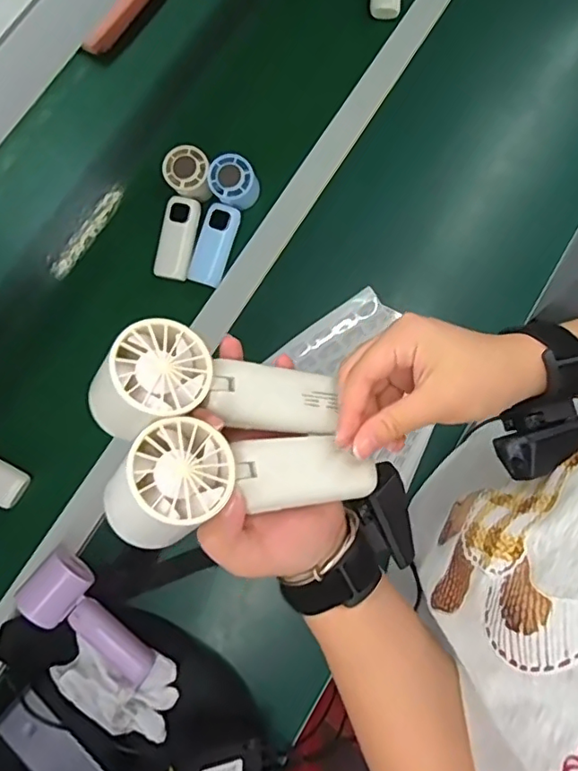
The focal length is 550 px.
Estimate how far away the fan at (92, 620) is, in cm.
56.3
